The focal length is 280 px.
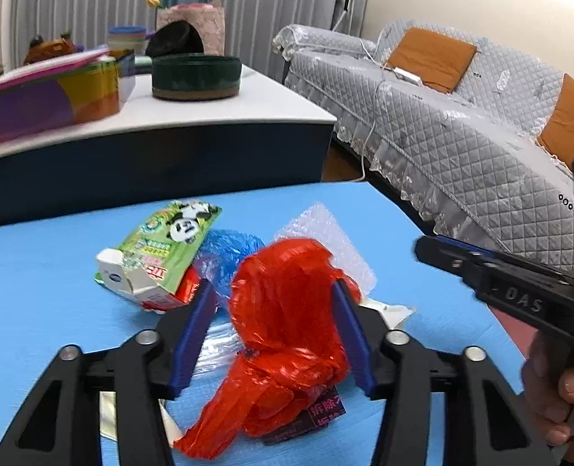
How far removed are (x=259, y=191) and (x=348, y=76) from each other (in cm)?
95.2

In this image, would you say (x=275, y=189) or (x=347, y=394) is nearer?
(x=347, y=394)

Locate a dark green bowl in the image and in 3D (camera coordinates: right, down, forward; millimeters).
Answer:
[195, 77], at (-123, -210, 318)

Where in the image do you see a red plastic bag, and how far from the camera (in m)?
(287, 326), 0.125 m

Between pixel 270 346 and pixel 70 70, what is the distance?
13.38 inches

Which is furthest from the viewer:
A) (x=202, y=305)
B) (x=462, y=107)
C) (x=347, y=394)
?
(x=462, y=107)

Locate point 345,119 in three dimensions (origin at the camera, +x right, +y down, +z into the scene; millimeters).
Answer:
(260, -488, 1112)

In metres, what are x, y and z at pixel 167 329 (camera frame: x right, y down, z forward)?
(-0.038, 0.032, 0.080)

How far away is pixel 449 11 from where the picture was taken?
1.080 metres

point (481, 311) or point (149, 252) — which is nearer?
point (149, 252)

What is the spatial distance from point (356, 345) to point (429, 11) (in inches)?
83.00

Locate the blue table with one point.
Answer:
(4,281)

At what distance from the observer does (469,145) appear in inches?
24.53

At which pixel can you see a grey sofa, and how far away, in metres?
[475, 138], 0.599 metres

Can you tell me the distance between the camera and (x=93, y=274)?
22.0cm

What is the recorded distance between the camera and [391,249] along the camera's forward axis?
0.321 metres

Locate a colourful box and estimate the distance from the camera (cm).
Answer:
[48,101], 20.6 cm

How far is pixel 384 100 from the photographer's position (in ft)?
2.879

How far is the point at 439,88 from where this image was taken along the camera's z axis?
1113 mm

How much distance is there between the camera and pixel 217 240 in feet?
0.802

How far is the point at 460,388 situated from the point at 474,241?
2.543 feet

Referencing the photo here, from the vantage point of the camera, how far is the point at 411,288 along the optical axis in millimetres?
277

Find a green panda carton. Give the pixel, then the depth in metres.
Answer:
(166, 249), 0.237 metres
